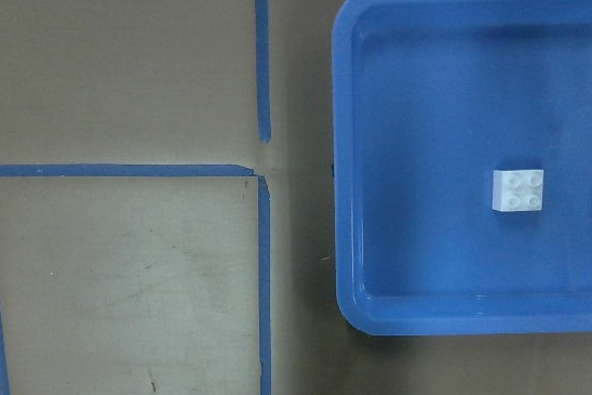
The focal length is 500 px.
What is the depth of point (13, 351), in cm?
45.4
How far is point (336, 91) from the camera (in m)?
0.369
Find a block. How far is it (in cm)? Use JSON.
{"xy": [516, 189], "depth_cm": 39.3}
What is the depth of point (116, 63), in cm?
40.4
